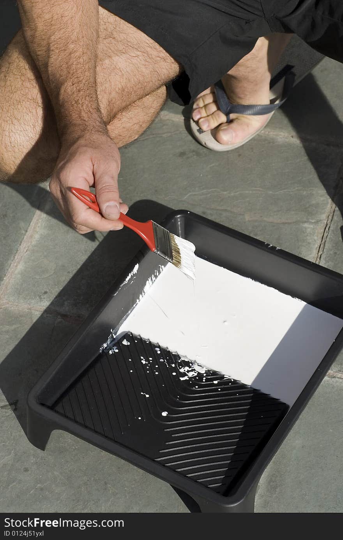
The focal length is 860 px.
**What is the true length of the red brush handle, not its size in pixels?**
119 mm

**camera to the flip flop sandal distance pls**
1373 mm

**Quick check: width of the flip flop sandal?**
104 mm

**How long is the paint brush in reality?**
181 mm

